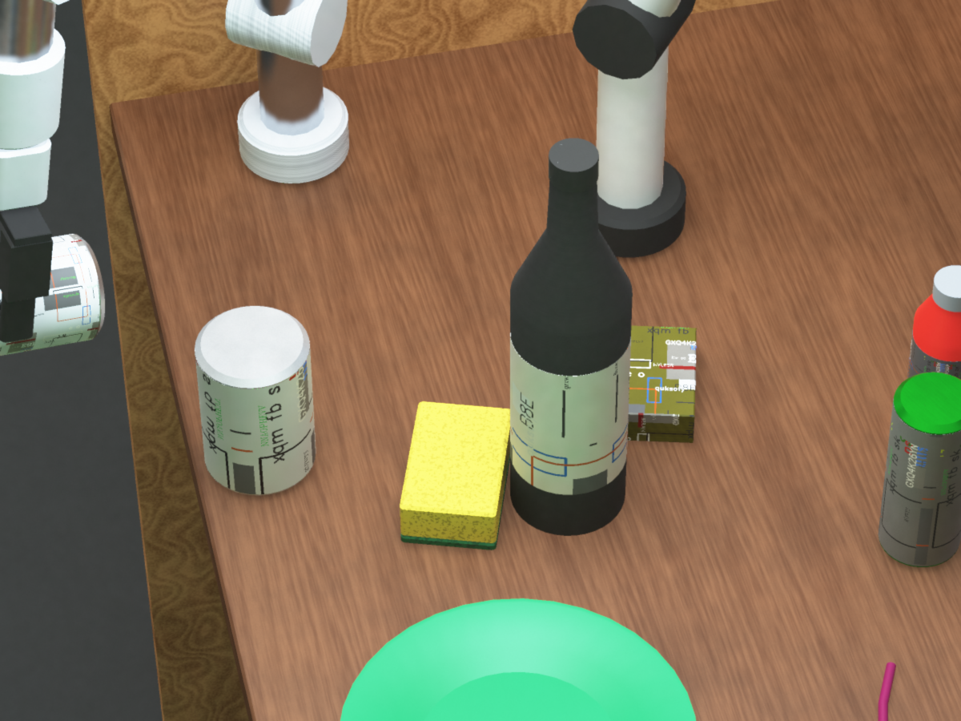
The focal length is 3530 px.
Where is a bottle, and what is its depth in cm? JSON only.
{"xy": [569, 360], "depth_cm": 218.0}
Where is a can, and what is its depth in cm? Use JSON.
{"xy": [255, 400], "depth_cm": 225.3}
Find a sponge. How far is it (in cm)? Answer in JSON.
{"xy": [456, 476], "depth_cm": 228.6}
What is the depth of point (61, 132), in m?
3.73
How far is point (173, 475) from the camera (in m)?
2.89
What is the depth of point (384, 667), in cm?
219.9
